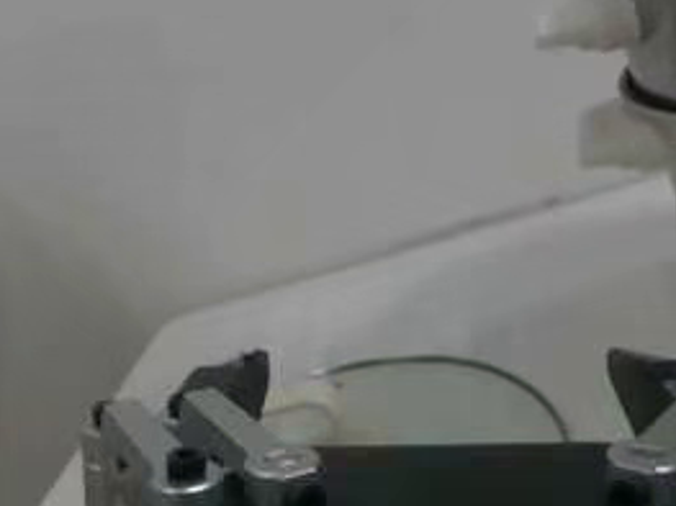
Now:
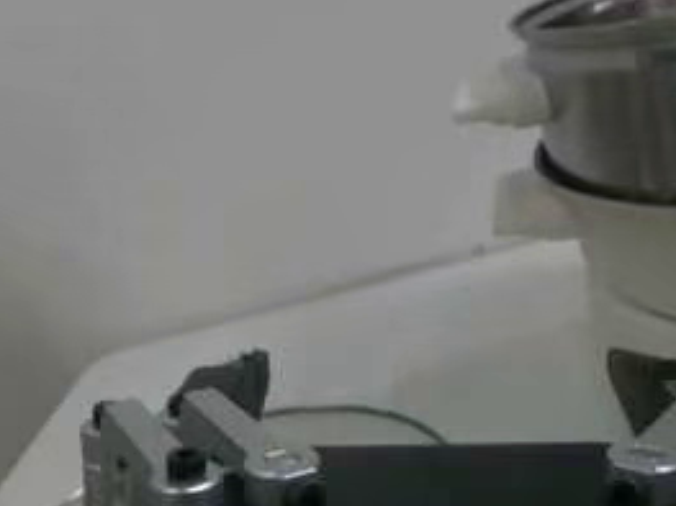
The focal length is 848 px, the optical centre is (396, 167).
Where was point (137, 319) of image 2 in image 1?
[207, 279]
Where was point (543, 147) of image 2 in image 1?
[629, 74]
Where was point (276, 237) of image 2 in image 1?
[343, 192]
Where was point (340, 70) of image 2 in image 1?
[402, 17]
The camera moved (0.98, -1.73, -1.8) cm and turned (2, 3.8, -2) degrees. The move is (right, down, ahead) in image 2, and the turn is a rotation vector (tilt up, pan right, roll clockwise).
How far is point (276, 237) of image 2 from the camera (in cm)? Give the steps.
In image 1: (343, 192)
Lens distortion: small
Corrected for the turn = (343, 192) rotated by (-2, -3.8, 2) degrees = (285, 219)
Parallax in y = 219 − 237 = -18 px
Pixels from centre = 219 − 167 = 52 px
Depth = (focal length × move down − pixels from centre × move ahead) ÷ parallax = (848 × (-1.73) − 52 × (-1.8)) ÷ (-18) = (-1467.04 − (-93.6)) ÷ (-18) = -1373.44 ÷ (-18) = 76.3 cm
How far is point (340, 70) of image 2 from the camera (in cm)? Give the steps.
In image 1: (402, 17)
Lens distortion: small
Corrected for the turn = (402, 17) rotated by (-2, -3.8, 2) degrees = (351, 46)
Parallax in y = 46 − 70 = -24 px
Pixels from centre = 46 − 167 = -121 px
Depth = (focal length × move down − pixels from centre × move ahead) ÷ parallax = (848 × (-1.73) − (-121) × (-1.8)) ÷ (-24) = (-1467.04 − 217.8) ÷ (-24) = -1684.84 ÷ (-24) = 70.2 cm
